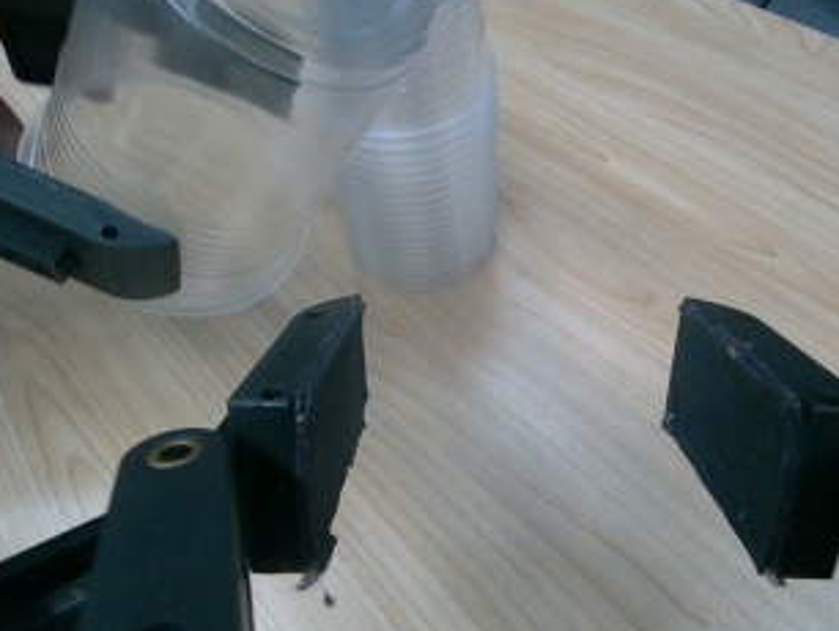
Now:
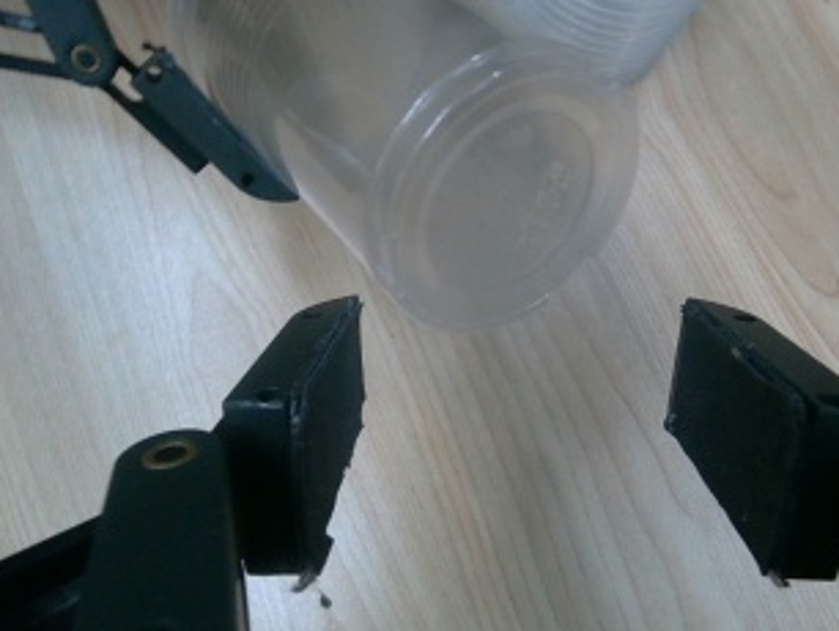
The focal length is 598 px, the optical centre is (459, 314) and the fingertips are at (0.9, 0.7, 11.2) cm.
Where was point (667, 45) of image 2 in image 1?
[497, 229]
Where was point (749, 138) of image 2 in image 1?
[596, 269]
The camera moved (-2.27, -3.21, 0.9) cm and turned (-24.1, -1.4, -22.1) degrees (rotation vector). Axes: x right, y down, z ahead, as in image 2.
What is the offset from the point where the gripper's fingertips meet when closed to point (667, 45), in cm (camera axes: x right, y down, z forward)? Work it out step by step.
In image 1: (497, 229)
Lens distortion: small
Without the rotation = (497, 229) rotated by (24.1, 1.4, 22.1) degrees = (607, -26)
Disparity in y = -26 - 45 = -71 px
Pixels from centre = -26 - 314 = -340 px
Depth = (focal length * move down - pixels from centre * move ahead) / disparity = (598 * (-3.21) - (-340) * 0.9) / (-71) = (-1919.58 - (-306)) / (-71) = -1613.58 / (-71) = 22.7 cm
Right of the camera = (x - centre x) * depth / focal length = (667 - 459) * 22.7 / 598 = 7.9 cm
Down from the camera = (y - centre y) * depth / focal length = (45 - 314) * 22.7 / 598 = -10.2 cm
From the fingertips = (right, down, depth) - fingertips = (7.9, -10.2, 22.7) - (0.9, 0.7, 11.2) = (7.0, -10.9, 11.5) cm
Is that point where the fingertips would close? no
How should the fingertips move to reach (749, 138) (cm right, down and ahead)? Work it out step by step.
In image 1: (596, 269)
Lens distortion: small
Without the rotation = (596, 269) rotated by (24.1, 1.4, 22.1) degrees = (687, 66)
Disparity in y = 66 - 138 = -72 px
Pixels from centre = 66 - 314 = -248 px
Depth = (focal length * move down - pixels from centre * move ahead) / disparity = (598 * (-3.21) - (-248) * 0.9) / (-72) = (-1919.58 - (-223.2)) / (-72) = -1696.38 / (-72) = 23.6 cm
Right of the camera = (x - centre x) * depth / focal length = (749 - 459) * 23.6 / 598 = 11.4 cm
Down from the camera = (y - centre y) * depth / focal length = (138 - 314) * 23.6 / 598 = -6.9 cm
From the fingertips = (right, down, depth) - fingertips = (11.4, -6.9, 23.6) - (0.9, 0.7, 11.2) = (10.5, -7.6, 12.4) cm
Is that point where the fingertips would close? no
